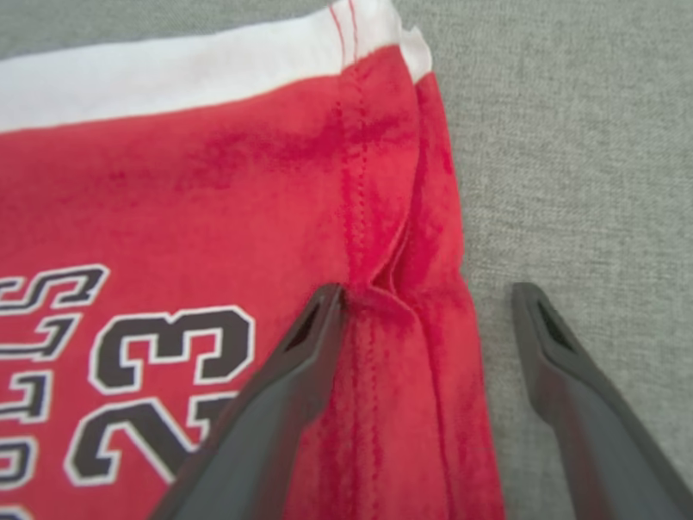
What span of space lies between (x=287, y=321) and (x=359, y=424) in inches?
1.06

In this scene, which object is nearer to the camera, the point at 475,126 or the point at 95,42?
the point at 475,126

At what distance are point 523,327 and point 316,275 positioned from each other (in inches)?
1.86

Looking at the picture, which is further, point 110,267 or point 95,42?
point 95,42

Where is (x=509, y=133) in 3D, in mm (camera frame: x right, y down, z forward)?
(43, -34, 107)

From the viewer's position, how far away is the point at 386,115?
0.109 metres

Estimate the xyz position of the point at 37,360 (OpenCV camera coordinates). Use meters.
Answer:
(-0.065, 0.021, 0.099)

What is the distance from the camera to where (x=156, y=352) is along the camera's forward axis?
97 millimetres

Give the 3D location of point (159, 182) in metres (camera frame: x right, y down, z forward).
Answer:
(-0.047, -0.019, 0.115)

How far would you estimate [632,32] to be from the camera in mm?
114

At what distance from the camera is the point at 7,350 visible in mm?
101

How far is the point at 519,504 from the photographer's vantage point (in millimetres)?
77

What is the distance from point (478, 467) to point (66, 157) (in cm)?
12.6

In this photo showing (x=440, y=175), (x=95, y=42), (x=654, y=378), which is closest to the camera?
(x=654, y=378)

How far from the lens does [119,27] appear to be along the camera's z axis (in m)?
0.142

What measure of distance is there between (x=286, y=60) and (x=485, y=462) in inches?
4.44

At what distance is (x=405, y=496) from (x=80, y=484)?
62 mm

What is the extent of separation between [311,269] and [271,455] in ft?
0.140

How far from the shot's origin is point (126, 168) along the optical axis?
4.61 inches

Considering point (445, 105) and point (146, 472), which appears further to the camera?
point (445, 105)

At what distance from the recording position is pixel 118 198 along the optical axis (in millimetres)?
115

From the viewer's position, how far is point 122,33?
14.0 cm

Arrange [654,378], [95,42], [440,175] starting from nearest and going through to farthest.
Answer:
[654,378] → [440,175] → [95,42]
